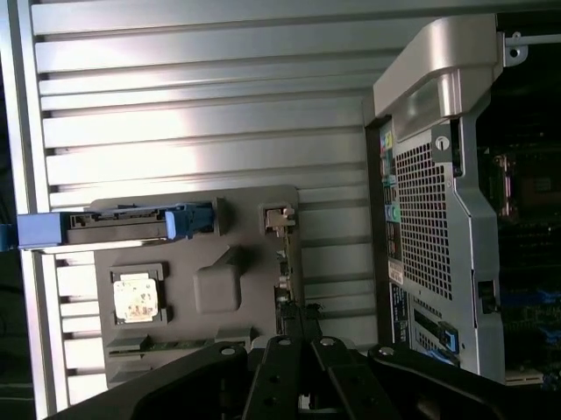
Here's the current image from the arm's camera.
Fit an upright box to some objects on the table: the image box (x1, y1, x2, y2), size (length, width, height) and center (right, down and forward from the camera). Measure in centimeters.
- silver computer case: [364, 15, 505, 382], [24.8, 4.5, 16.7], [12.1, 1.0, 28.6] cm

